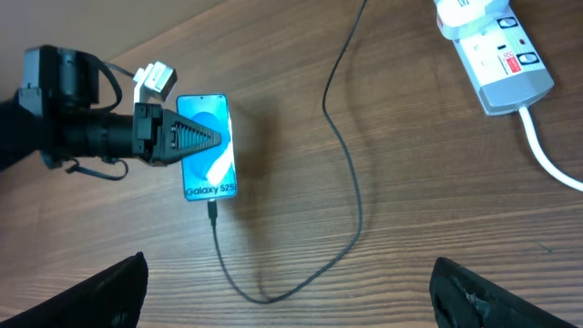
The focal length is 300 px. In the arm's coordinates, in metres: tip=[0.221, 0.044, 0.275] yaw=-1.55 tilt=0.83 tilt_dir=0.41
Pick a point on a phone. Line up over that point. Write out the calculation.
Phone: pixel (209, 177)
Going straight down, the gripper lands at: (384, 265)
Error right in the image ≈ -0.199 m
Error up in the image ≈ 0.108 m
Image right, in the arm's axes = (cos(yaw), sin(yaw)) = (cos(-1.55), sin(-1.55)) = (0.021, -1.000)
Image up, in the arm's axes = (-sin(yaw), cos(yaw)) = (1.000, 0.021)
Move = error right × image right + error up × image up = -0.199 × (0.021, -1.000) + 0.108 × (1.000, 0.021) = (0.104, 0.201) m
Target = tip + move = (0.221, 0.044) + (0.104, 0.201) = (0.325, 0.245) m
Length of the move = √(0.104² + 0.201²) = 0.226 m
Lined up to begin with (within 0.02 m)? 0.226 ≥ 0.02, so no
